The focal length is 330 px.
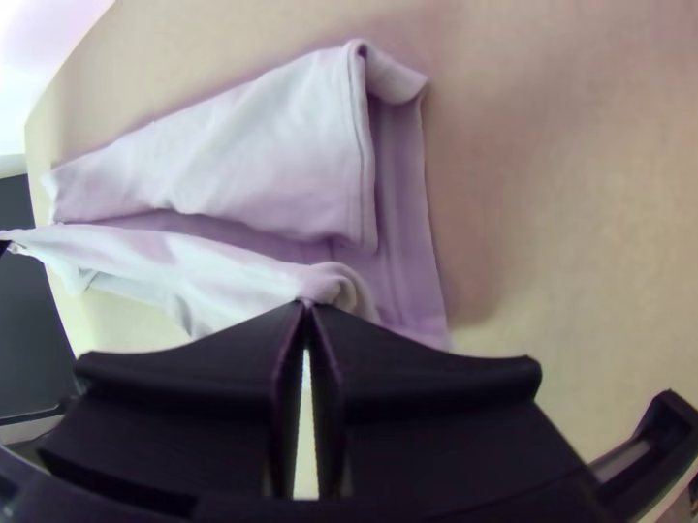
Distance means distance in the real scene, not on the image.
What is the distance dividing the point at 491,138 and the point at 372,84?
66 mm

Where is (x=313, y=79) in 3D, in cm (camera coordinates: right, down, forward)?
(-1.6, -8.9, 14.5)

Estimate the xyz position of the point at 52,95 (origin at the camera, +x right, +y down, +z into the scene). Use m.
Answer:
(-0.506, -0.274, 0.347)

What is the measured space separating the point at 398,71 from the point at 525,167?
0.08 meters

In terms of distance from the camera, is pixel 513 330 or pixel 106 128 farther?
pixel 106 128

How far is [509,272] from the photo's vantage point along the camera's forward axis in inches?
6.60

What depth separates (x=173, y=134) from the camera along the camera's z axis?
207 mm

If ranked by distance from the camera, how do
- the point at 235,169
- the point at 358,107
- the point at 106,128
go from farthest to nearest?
the point at 106,128 > the point at 235,169 > the point at 358,107

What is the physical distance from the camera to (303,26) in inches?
6.52

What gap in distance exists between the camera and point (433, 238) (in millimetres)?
180

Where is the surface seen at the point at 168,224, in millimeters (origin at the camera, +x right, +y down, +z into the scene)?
(-148, -28, 244)

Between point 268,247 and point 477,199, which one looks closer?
point 477,199

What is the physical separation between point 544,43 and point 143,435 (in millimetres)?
200

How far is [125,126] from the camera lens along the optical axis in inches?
10.46

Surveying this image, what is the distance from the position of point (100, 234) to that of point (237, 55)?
183 mm

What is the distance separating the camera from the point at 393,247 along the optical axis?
179mm

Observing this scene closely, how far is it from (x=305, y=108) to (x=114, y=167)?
0.23m

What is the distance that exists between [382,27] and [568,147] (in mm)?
118

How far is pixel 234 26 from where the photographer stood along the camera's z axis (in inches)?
7.21

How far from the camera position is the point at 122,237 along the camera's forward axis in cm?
20.6

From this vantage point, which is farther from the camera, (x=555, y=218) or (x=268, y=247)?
(x=268, y=247)

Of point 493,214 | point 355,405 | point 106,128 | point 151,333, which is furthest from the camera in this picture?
point 151,333

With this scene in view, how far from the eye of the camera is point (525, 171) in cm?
14.8
